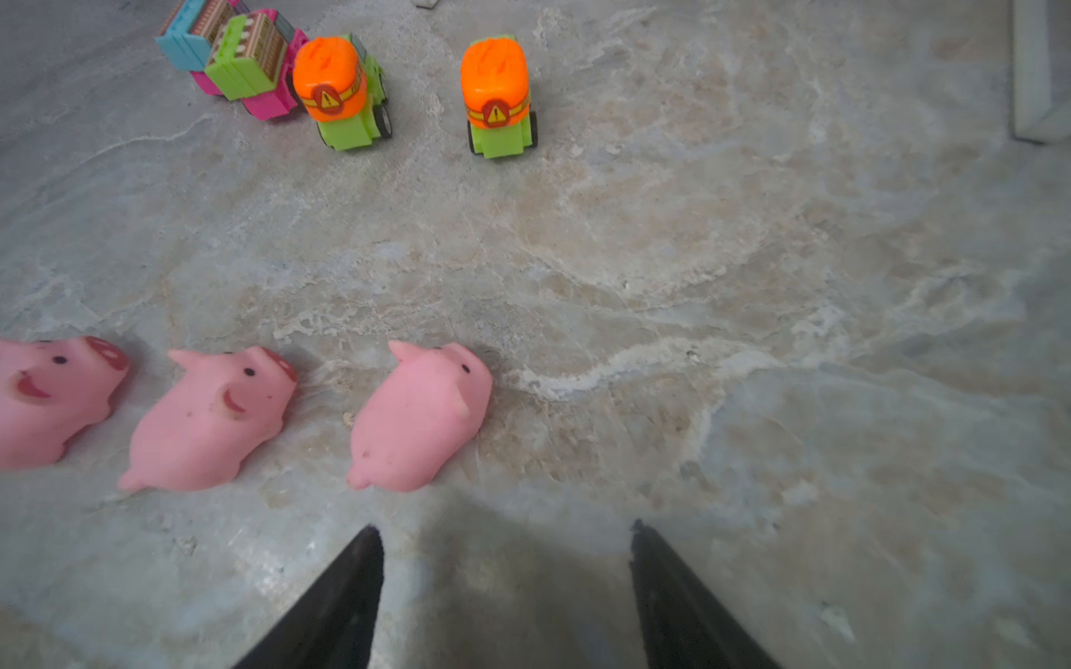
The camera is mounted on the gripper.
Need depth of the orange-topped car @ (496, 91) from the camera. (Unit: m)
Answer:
0.136 meters
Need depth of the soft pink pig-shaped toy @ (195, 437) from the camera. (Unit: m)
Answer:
0.110 meters
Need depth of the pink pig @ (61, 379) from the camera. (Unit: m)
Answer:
0.124 meters
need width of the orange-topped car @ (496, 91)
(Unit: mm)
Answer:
24 millimeters
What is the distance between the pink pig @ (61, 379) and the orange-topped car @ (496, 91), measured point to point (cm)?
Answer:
17.4 centimeters
